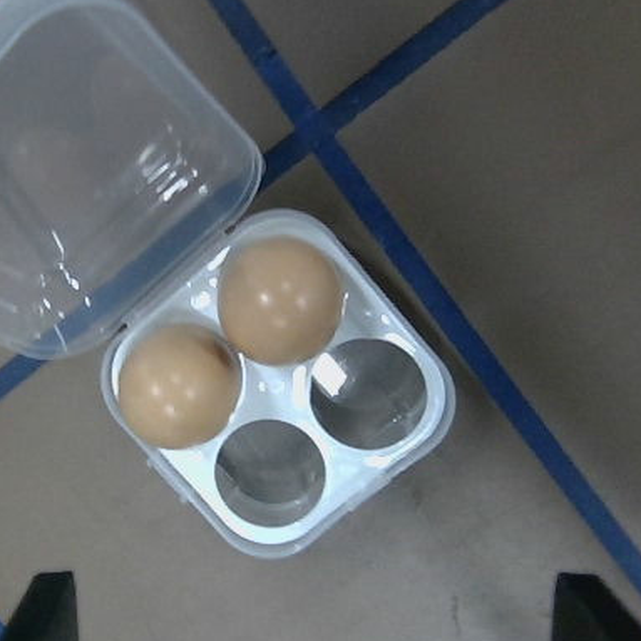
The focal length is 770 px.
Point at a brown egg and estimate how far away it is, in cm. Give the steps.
Location: (181, 375)
Endpoints: (179, 325), (179, 447)
Size in pixels = 447 - 325 = 122 px
True size ≈ 4.1 cm
Distance = focal length × true size / size in pixels = 770 × 4.1 / 122 = 25.9 cm
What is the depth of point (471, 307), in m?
0.290
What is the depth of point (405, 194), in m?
0.284
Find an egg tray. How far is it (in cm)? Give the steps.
Location: (322, 429)
Endpoints: (181, 275), (368, 498)
Size in pixels = √((368 - 181)² + (498 - 275)²) = 291 px
True size ≈ 10.2 cm
Distance = focal length × true size / size in pixels = 770 × 10.2 / 291 = 27.0 cm
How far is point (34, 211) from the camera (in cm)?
29.8
